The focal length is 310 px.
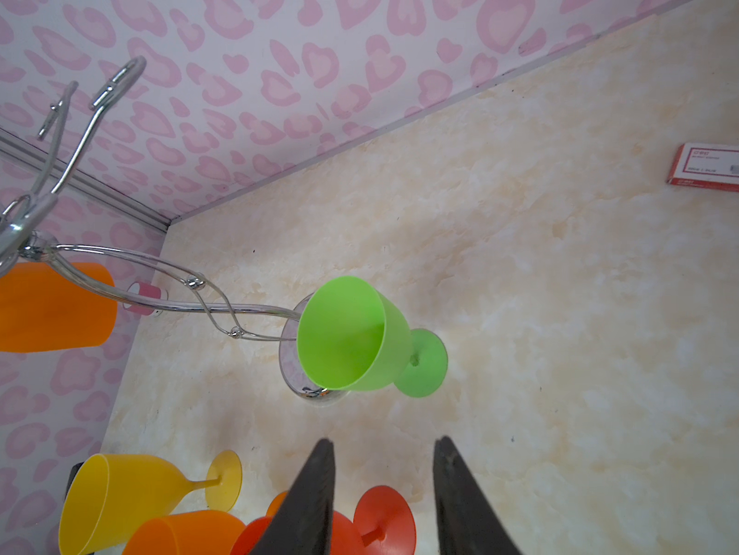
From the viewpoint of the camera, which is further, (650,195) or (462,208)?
(462,208)

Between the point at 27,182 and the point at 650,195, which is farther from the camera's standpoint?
the point at 27,182

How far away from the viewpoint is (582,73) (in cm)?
39.1

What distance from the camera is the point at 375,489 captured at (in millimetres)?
345

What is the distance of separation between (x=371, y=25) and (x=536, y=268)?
0.380m

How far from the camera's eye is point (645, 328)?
0.274m

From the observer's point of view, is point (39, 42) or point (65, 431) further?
point (65, 431)

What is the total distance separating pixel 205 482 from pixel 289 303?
0.256 meters

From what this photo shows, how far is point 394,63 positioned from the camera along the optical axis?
0.476m

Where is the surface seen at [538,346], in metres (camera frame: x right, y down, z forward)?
(0.174, 0.067, 0.312)

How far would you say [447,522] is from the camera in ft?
0.231

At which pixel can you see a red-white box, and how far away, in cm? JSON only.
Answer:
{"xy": [726, 168], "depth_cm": 27.4}

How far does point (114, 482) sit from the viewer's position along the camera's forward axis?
12.78 inches

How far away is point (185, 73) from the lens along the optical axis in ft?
1.683

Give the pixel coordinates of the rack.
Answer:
(182, 306)

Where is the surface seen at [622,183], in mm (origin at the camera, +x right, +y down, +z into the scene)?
(273, -94, 324)

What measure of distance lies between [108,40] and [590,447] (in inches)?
30.56

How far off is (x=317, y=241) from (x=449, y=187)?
0.761ft

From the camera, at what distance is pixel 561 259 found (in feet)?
1.079
